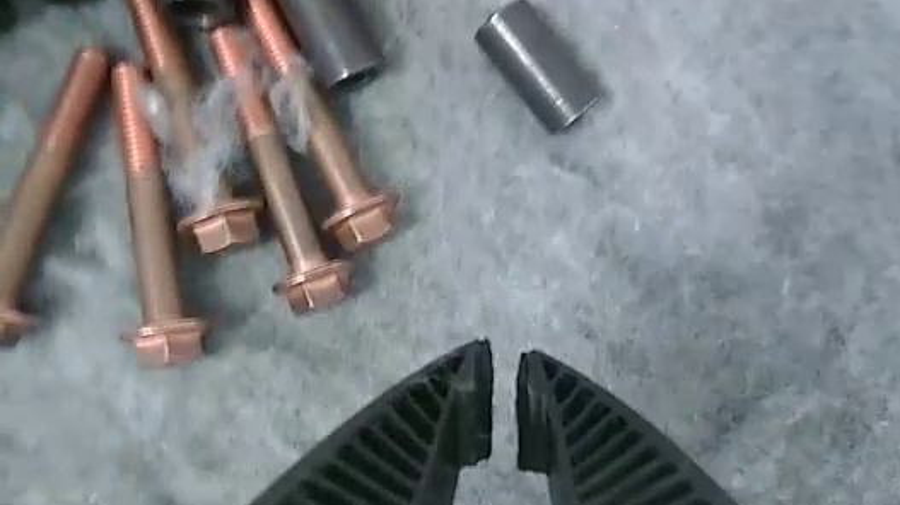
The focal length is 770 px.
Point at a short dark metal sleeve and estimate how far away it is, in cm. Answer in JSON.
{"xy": [521, 43], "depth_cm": 21.6}
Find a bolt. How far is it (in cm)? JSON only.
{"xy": [62, 133], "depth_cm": 19.3}
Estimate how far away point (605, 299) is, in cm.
21.4
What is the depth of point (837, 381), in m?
0.223
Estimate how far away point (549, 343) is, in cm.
21.1
